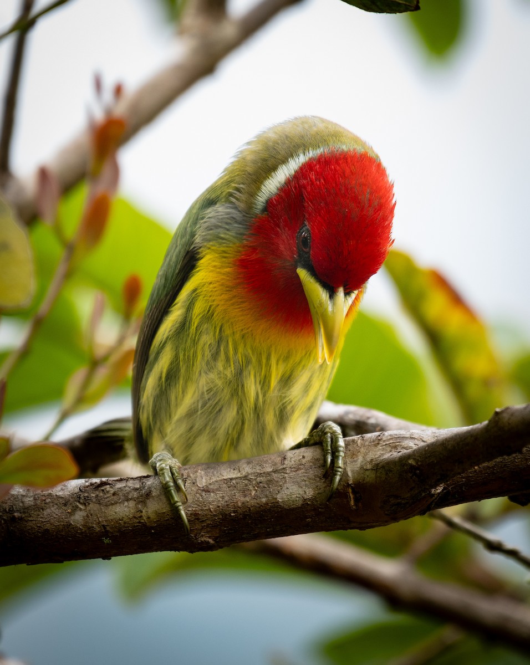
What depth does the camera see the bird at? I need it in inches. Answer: 9.8 inches
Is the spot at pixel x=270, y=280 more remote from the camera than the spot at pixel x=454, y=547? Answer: No
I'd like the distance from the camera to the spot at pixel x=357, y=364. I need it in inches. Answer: 14.0 inches
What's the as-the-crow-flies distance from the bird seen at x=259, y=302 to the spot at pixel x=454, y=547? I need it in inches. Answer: 6.5 inches
